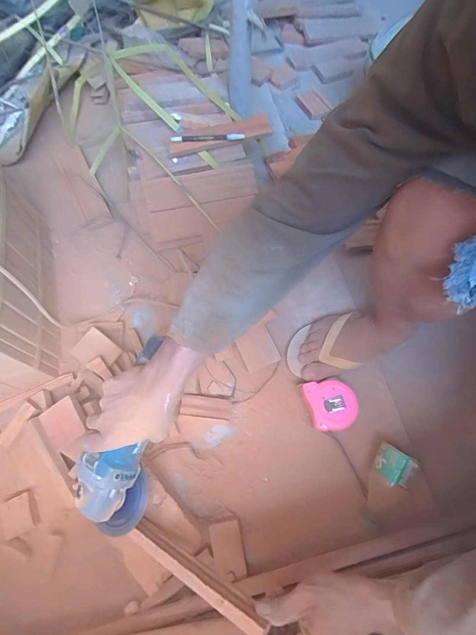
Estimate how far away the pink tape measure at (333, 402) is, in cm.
56.3
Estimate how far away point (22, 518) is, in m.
0.502
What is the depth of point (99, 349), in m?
0.580
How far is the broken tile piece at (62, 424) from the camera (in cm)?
52.0
